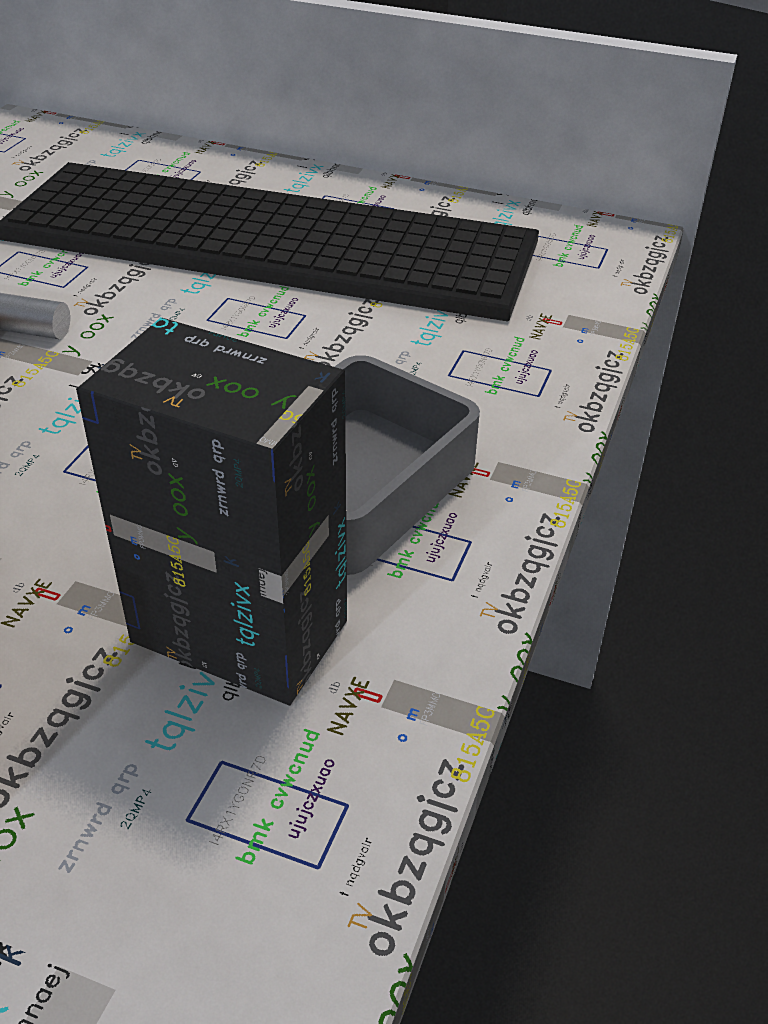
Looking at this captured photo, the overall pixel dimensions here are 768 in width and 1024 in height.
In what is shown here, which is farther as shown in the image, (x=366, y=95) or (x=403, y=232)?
(x=366, y=95)

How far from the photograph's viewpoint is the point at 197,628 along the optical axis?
53.5cm

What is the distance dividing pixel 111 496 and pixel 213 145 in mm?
647

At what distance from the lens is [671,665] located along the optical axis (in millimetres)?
1384

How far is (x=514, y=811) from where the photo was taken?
1.221 metres

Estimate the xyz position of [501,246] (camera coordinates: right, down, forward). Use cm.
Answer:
(9.5, -21.5, 86.8)

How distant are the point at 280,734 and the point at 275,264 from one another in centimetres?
44.0

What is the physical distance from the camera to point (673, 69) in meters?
0.856

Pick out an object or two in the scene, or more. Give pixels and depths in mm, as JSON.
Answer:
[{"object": "keyboard", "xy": [279, 239], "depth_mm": 876}]

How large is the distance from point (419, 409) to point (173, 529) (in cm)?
24.3

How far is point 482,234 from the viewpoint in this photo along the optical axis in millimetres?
882

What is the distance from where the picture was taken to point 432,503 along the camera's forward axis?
653 mm

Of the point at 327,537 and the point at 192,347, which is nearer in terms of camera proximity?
the point at 192,347

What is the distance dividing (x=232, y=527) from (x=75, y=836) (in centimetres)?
15.8

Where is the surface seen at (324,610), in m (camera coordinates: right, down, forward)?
(-0.030, 0.050, 0.546)

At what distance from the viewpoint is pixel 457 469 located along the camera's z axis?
0.662 metres

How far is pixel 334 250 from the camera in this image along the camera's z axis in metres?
0.858

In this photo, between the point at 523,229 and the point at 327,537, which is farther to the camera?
the point at 523,229
